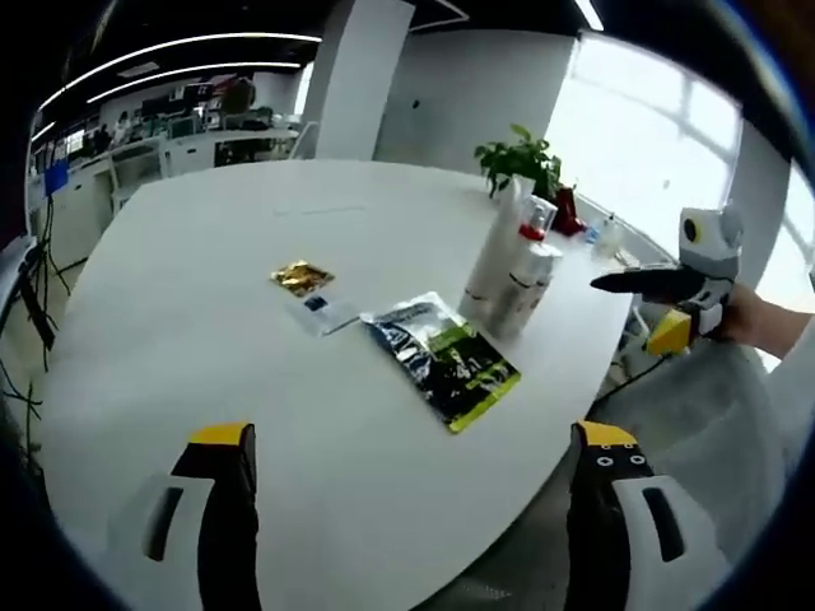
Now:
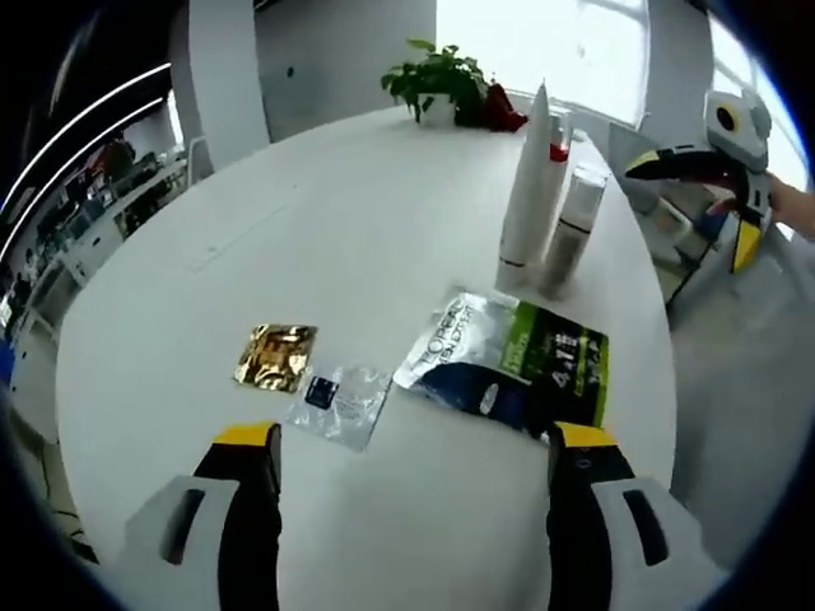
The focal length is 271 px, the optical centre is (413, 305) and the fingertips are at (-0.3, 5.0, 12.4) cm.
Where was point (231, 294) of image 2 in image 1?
[293, 238]
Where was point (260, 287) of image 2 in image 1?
[314, 243]
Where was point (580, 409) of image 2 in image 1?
[465, 396]
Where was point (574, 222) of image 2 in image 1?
[517, 276]
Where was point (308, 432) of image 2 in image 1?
[293, 315]
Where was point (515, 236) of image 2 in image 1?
[475, 274]
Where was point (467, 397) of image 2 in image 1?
[394, 345]
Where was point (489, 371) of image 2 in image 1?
[416, 341]
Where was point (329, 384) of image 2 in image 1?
[323, 302]
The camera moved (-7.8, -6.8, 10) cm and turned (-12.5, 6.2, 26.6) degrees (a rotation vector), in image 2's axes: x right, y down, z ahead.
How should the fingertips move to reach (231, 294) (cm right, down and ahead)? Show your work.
In image 1: (293, 238)
Lens distortion: large, but it has little effect on this depth
Corrected for the turn = (293, 238) rotated by (12.5, -6.2, -26.6) degrees = (214, 245)
Disparity in y = 245 - 294 = -49 px
Pixels from centre = 245 - 305 = -60 px
Depth = (focal length * move down - pixels from centre * move ahead) / disparity = (271 * (-6.8) - (-60) * 10) / (-49) = (-1842.8 - (-600)) / (-49) = -1242.8 / (-49) = 25.4 cm
Right of the camera ≈ -20.5 cm
Down from the camera ≈ -1.2 cm
From the fingertips = (right, down, depth) - fingertips = (-20.5, -1.2, 25.4) - (-0.3, 5.0, 12.4) = (-20.2, -6.2, 13.0) cm
Would closing now pinch that exact spot? no
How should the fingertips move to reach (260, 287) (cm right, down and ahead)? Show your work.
In image 1: (314, 243)
Lens distortion: large, but it has little effect on this depth
Corrected for the turn = (314, 243) rotated by (12.5, -6.2, -26.6) degrees = (239, 240)
Disparity in y = 240 - 287 = -47 px
Pixels from centre = 240 - 305 = -65 px
Depth = (focal length * move down - pixels from centre * move ahead) / disparity = (271 * (-6.8) - (-65) * 10) / (-47) = (-1842.8 - (-650)) / (-47) = -1192.8 / (-47) = 25.4 cm
Right of the camera ≈ -16.3 cm
Down from the camera ≈ -1.9 cm
From the fingertips = (right, down, depth) - fingertips = (-16.3, -1.9, 25.4) - (-0.3, 5.0, 12.4) = (-16.0, -6.9, 13.0) cm
Would closing now pinch that exact spot? no
